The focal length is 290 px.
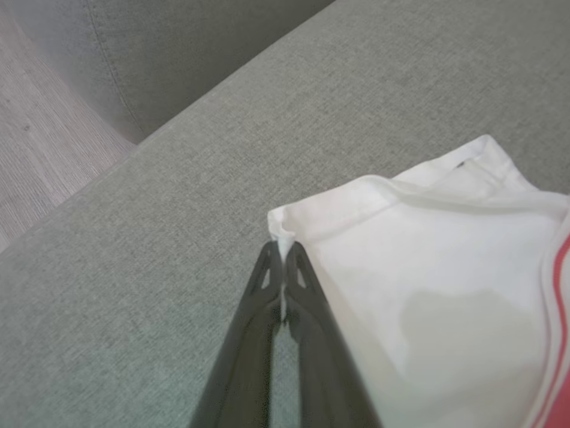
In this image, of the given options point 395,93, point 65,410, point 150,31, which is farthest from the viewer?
point 150,31

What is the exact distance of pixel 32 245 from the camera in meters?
0.139

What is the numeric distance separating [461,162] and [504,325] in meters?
0.076

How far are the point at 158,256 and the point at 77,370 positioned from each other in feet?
0.188

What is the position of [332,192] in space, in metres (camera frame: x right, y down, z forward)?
(0.022, -0.010, 0.138)

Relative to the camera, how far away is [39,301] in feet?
0.415

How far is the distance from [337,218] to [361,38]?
10.9 centimetres

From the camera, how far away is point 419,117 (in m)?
0.148

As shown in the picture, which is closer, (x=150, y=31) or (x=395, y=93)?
(x=395, y=93)

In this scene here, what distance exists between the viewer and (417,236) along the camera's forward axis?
13.5cm

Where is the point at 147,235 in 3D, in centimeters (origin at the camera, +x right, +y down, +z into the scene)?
(-6.3, 1.0, 13.3)

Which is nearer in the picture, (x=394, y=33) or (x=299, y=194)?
(x=299, y=194)

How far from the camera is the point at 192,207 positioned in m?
0.137

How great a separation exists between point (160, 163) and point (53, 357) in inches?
3.89

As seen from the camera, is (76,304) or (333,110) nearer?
(76,304)

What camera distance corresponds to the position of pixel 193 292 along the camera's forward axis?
0.406 feet

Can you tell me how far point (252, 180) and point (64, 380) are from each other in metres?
0.118

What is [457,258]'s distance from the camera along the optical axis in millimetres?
132

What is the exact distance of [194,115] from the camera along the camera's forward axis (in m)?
0.160

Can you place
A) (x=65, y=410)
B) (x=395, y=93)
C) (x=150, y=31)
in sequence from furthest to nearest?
(x=150, y=31) > (x=395, y=93) > (x=65, y=410)

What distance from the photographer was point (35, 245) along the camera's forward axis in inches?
5.47

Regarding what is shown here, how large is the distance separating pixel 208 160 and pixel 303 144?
1.87 inches

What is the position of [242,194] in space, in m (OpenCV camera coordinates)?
(-0.020, -0.009, 0.138)
